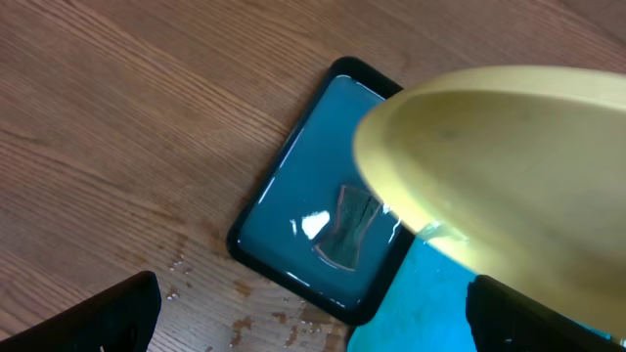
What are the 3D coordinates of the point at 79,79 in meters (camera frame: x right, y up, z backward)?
(-0.279, 0.115, -0.374)

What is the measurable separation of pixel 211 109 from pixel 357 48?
205 millimetres

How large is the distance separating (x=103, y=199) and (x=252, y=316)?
0.220 m

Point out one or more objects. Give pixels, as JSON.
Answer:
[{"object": "plate", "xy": [509, 176]}]

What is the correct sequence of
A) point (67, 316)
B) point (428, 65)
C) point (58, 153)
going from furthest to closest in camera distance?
point (428, 65)
point (58, 153)
point (67, 316)

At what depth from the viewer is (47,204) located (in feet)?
1.170

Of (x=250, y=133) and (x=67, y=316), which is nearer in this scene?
(x=67, y=316)

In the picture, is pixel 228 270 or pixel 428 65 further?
pixel 428 65

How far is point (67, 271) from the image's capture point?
0.353m

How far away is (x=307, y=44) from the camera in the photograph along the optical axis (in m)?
0.413

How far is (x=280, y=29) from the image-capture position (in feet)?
1.346

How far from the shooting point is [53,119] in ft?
1.202

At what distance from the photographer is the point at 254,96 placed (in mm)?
398

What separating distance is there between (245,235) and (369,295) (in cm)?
16.6

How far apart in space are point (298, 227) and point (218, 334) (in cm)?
15.4

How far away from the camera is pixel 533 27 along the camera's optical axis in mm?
457

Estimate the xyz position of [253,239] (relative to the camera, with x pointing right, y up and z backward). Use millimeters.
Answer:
(-72, -74, -377)

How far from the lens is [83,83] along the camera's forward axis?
37.4cm
